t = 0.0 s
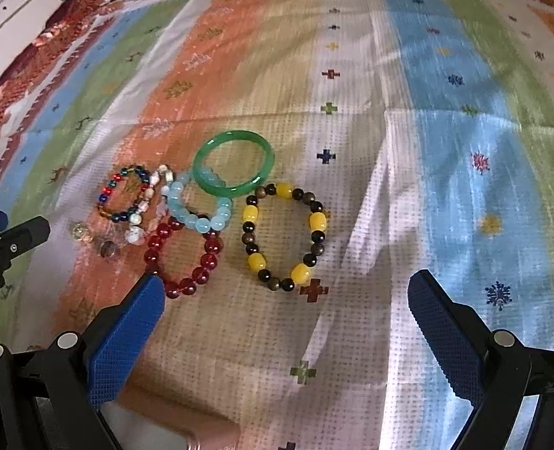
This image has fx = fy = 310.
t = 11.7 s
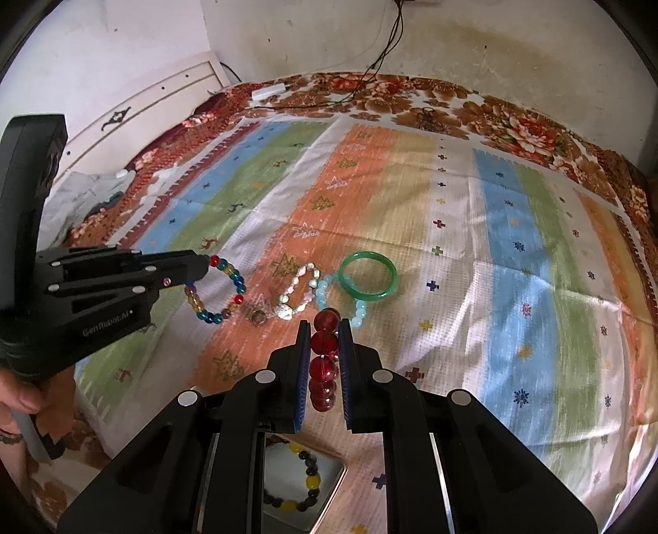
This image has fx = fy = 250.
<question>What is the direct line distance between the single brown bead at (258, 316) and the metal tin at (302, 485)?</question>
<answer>0.198 m.</answer>
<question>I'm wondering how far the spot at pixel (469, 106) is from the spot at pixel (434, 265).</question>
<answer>0.692 m.</answer>
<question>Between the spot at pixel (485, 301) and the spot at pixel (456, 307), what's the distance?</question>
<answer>0.045 m.</answer>
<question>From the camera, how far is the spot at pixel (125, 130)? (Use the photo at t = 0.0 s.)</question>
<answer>0.331 m.</answer>
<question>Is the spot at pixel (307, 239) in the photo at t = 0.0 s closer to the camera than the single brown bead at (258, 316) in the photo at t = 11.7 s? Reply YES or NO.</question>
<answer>YES.</answer>
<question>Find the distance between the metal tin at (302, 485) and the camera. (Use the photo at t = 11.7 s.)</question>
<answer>0.170 m.</answer>
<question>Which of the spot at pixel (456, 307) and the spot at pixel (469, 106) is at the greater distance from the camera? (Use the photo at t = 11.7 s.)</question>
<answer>The spot at pixel (469, 106).</answer>
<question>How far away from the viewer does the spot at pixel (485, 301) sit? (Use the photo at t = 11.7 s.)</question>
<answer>0.271 m.</answer>
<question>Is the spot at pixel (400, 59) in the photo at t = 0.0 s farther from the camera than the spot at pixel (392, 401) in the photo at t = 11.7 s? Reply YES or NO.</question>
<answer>YES.</answer>
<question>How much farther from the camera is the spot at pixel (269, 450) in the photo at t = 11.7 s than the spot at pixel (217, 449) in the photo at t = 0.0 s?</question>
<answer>0.059 m.</answer>
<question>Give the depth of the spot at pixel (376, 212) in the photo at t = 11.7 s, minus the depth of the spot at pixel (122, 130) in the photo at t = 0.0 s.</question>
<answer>0.053 m.</answer>
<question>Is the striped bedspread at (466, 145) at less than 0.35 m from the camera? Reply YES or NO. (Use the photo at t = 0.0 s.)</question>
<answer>YES.</answer>
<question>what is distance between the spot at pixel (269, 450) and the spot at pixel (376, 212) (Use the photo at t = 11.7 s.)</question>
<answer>0.352 m.</answer>
